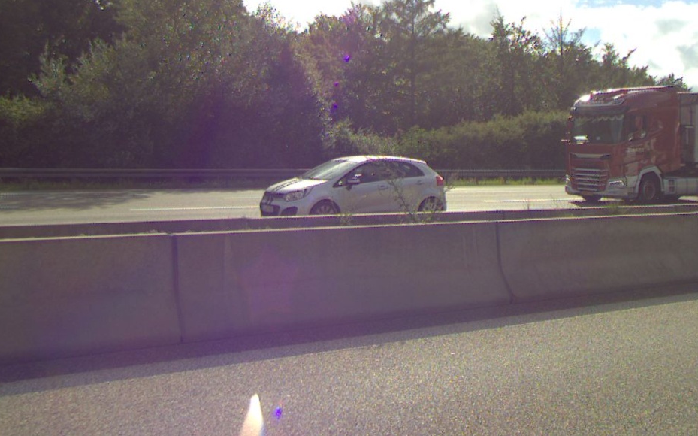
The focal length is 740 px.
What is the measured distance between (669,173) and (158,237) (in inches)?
917

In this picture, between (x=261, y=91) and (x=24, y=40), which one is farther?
(x=24, y=40)

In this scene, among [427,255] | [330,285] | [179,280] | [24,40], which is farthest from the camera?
[24,40]

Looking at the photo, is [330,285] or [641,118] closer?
[330,285]

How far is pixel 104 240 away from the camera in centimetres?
568

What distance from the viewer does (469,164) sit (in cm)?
3818

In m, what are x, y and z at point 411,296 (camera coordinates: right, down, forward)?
(0.58, 0.70, 7.08)

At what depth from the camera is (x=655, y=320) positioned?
6.86 metres

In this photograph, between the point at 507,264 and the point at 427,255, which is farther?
the point at 507,264

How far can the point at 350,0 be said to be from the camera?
237 ft

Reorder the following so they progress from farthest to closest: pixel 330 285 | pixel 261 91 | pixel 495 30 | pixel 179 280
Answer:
pixel 495 30 > pixel 261 91 > pixel 330 285 > pixel 179 280

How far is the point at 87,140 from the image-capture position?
3262cm

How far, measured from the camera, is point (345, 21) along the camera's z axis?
7153cm

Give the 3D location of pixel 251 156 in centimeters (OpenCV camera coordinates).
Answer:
(-503, -303, 3764)

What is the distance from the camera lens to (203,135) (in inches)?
1430

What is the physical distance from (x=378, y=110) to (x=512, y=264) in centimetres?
5529

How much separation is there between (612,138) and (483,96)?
46.8 m

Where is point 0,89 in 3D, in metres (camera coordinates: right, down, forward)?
(-18.38, -6.46, 37.90)

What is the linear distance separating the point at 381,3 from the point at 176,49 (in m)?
32.7

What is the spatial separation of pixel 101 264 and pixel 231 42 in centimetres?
3318

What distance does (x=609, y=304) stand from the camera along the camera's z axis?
744 centimetres

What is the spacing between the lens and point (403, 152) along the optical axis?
41.7 meters

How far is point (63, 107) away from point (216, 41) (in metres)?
8.17
